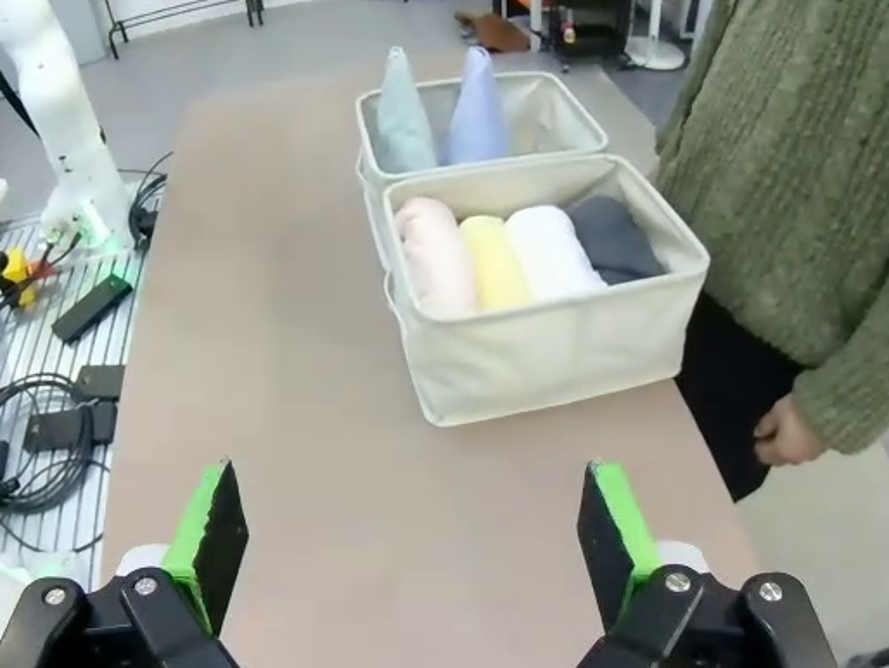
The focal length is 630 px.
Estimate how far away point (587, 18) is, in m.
3.040
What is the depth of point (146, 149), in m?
2.890
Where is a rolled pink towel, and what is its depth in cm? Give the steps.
Location: (433, 255)
Endpoints: (405, 266), (466, 250)
Apparent size = √((466 - 405)² + (266 - 250)²) = 63 px
Physical size ≈ 6.5 cm
Distance from the camera = focal length × physical size / apparent size = 630 × 6.5 / 63 = 65.0 cm
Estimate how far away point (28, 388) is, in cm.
85.1
